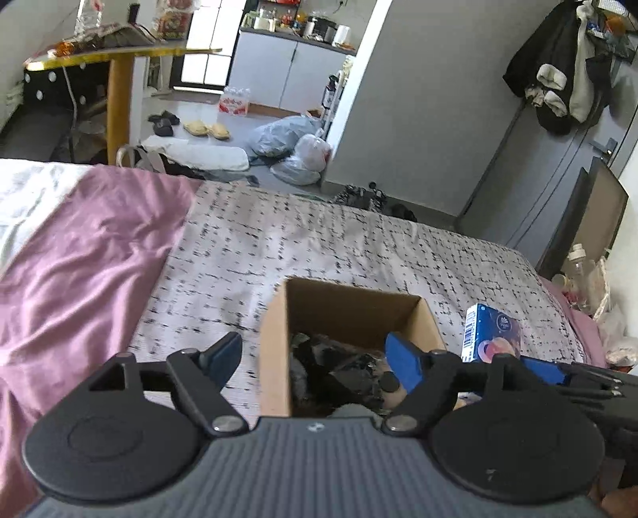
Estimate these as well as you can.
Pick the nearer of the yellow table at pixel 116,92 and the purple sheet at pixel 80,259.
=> The purple sheet.
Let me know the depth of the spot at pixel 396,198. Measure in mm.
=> 1651 millimetres.
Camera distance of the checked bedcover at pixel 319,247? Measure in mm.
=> 481 millimetres.
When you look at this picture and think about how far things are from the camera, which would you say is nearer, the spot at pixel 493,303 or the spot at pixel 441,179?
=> The spot at pixel 493,303.
